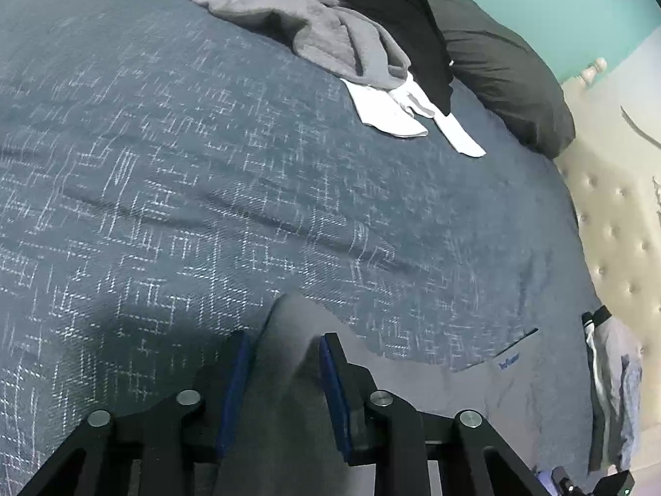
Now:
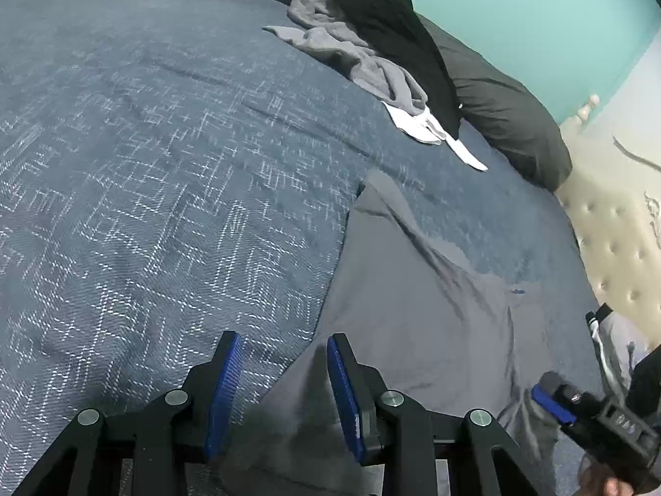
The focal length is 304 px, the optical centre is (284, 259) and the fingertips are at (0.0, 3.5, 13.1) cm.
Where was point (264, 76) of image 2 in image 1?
[130, 92]
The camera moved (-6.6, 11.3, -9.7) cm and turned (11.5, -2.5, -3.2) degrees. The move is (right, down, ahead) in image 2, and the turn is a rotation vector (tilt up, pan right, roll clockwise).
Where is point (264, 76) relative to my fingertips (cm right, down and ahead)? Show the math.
Same point in image 1: (130, 92)
Lens distortion: too large to triangulate
Depth by eye: about 27.3 cm
Right of the camera: about -2.0 cm
Down from the camera: about -18.9 cm
From the fingertips = (right, down, depth) - fingertips = (-2.0, -18.9, 27.3) - (0.0, 3.5, 13.1) = (-2.0, -22.4, 14.2) cm
Between the fingers? no
